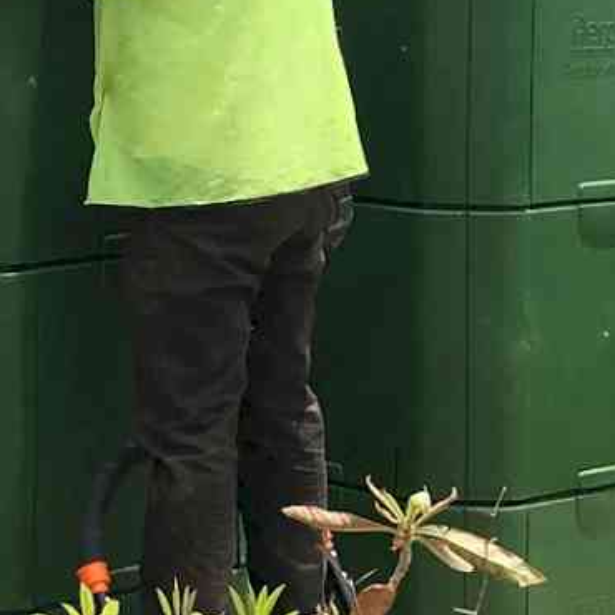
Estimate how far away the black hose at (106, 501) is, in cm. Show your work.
Opposite edges: (130, 439), (84, 564)
True size ≈ 19.2 cm
Size in the image = sqrt((130 - 84)^2 + (564 - 439)^2) = 133 px
Focal length ≈ 2050 px
Depth = focal length * true size / size in the image = 2050 * 19.2 / 133 = 295.9 cm
